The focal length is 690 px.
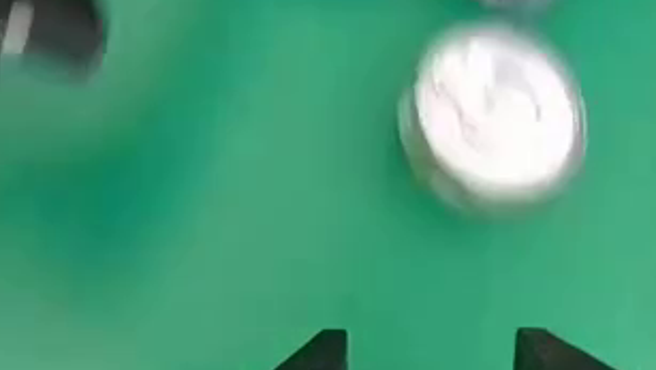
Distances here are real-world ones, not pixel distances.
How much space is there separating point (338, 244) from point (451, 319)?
0.208 feet

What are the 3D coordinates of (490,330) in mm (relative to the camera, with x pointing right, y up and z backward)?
(77, -69, -320)

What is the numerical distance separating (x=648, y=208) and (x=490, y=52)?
12.3 cm

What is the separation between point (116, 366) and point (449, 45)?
20.6 cm

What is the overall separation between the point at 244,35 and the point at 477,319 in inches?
6.89

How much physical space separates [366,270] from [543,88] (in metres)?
0.12

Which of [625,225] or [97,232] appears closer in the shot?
[97,232]

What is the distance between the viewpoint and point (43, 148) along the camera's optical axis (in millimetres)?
301

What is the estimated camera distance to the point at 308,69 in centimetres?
34.2

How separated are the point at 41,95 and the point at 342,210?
0.14 m

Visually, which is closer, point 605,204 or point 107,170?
point 107,170

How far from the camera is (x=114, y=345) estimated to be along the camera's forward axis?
283 millimetres

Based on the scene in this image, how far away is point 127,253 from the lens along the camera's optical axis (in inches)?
11.63

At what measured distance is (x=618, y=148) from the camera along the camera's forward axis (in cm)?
36.9

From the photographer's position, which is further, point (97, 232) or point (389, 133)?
point (389, 133)

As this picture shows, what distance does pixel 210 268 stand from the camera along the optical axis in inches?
11.85

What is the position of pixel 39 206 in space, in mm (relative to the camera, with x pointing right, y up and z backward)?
(-121, -9, -293)

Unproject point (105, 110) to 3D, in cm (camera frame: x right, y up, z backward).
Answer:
(-9.8, 3.3, -31.3)

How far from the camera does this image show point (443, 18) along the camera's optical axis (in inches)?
14.54

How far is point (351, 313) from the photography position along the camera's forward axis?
1.010ft

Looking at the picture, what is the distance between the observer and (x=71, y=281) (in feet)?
0.94
